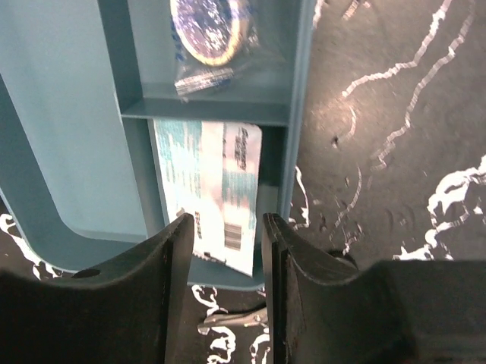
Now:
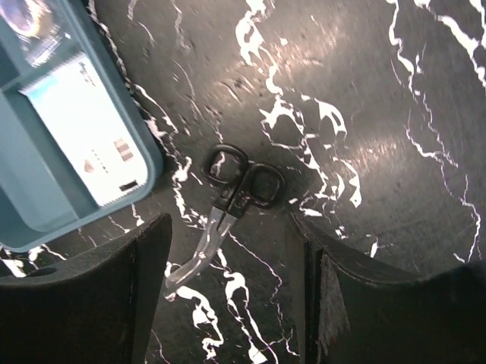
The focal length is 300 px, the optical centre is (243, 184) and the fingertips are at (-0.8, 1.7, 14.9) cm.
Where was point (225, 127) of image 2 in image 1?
[358, 245]
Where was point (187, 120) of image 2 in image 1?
[326, 222]
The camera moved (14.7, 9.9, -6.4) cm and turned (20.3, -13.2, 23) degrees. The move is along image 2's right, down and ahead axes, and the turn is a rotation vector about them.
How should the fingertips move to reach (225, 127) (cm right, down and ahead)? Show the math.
In image 1: (358, 245)
Lens distortion: small
With the camera's turn undone = (358, 245) rotated by (-20.3, 13.2, -23) degrees = (512, 301)
Disparity in x = 512 - 225 = 287 px
Pixels from centre = 512 - 243 = 269 px
Depth = (focal length * move right - pixels from centre * move ahead) / disparity = (300 * 14.7 - 269 * (-6.4)) / 287 = (4410 - (-1721.6)) / 287 = 6131.6 / 287 = 21.4 cm
Right of the camera = (x - centre x) * depth / focal length = (225 - 243) * 21.4 / 300 = -1.3 cm
Down from the camera = (y - centre y) * depth / focal length = (127 - 184) * 21.4 / 300 = -4.1 cm
From the fingertips = (right, down, depth) - fingertips = (-1.3, -4.1, 21.4) - (-0.8, 1.7, 14.9) = (-0.5, -5.8, 6.5) cm
Would closing now pinch that exact spot? no
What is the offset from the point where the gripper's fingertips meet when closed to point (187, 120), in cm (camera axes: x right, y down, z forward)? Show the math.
In image 1: (326, 222)
Lens distortion: small
With the camera's turn undone = (326, 222) rotated by (-20.3, 13.2, -23) degrees = (453, 287)
Disparity in x = 453 - 187 = 266 px
Pixels from centre = 453 - 243 = 210 px
Depth = (focal length * move right - pixels from centre * move ahead) / disparity = (300 * 14.7 - 210 * (-6.4)) / 266 = (4410 - (-1344)) / 266 = 5754 / 266 = 21.6 cm
Right of the camera = (x - centre x) * depth / focal length = (187 - 243) * 21.6 / 300 = -4.0 cm
Down from the camera = (y - centre y) * depth / focal length = (120 - 184) * 21.6 / 300 = -4.6 cm
From the fingertips = (right, down, depth) - fingertips = (-4.0, -4.6, 21.6) - (-0.8, 1.7, 14.9) = (-3.2, -6.3, 6.7) cm
Would closing now pinch that exact spot? no
